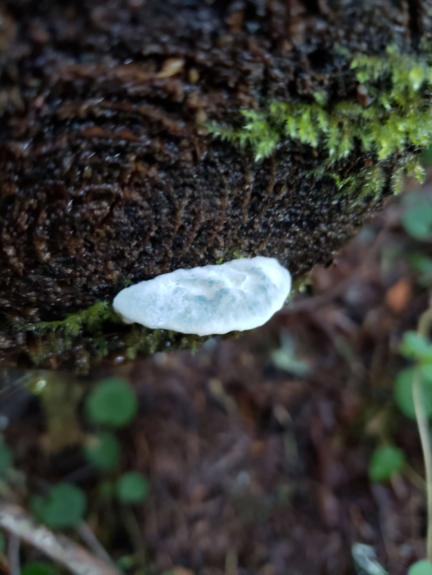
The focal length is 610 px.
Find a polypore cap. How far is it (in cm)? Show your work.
Position in the image: (208, 297)
Opposite edges: (116, 309), (289, 287)
Apparent size = √((289 − 116)² + (309 − 287)²) = 174 px
Real size ≈ 3.9 cm
Depth = focal length × real size / apparent size = 610 × 3.9 / 174 = 13.7 cm
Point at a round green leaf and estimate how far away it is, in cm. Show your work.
Position in the image: (60, 506)
Opposite edges: (33, 513), (85, 500)
Apparent size = √((85 − 33)² + (513 − 500)²) = 54 px
Real size ≈ 2.0 cm
Depth = focal length × real size / apparent size = 610 × 2.0 / 54 = 22.6 cm
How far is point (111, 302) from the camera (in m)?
0.138
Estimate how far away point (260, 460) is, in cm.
25.3
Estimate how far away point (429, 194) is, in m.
0.290
